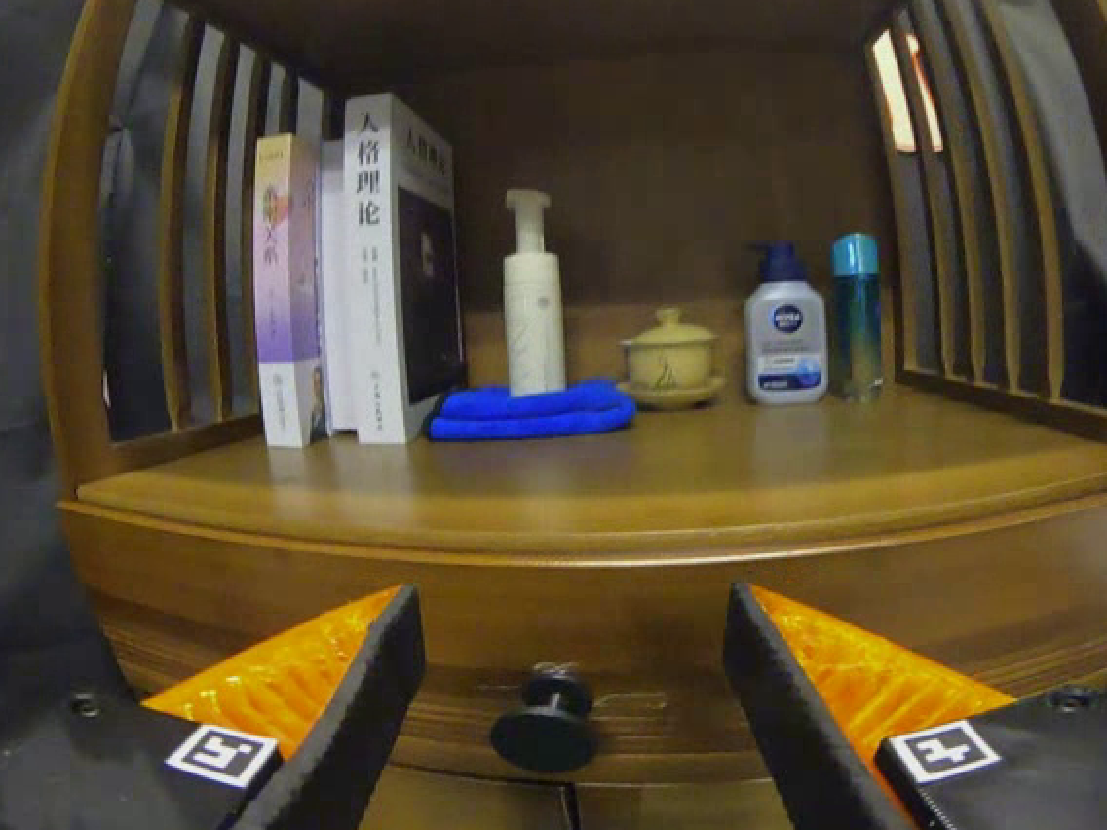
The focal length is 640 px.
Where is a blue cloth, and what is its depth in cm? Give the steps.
Location: (591, 408)
Endpoints: (432, 418), (635, 405)
Size in pixels = √((635 - 432)² + (418 - 405)²) = 203 px
True size ≈ 13.4 cm
Distance from the camera = focal length × true size / size in pixels = 640 × 13.4 / 203 = 42.2 cm
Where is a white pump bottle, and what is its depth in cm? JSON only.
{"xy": [531, 271], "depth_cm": 47.6}
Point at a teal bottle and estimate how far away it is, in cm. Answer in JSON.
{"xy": [858, 252], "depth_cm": 46.0}
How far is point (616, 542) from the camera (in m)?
0.221
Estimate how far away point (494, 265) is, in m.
0.585
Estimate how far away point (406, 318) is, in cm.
41.9
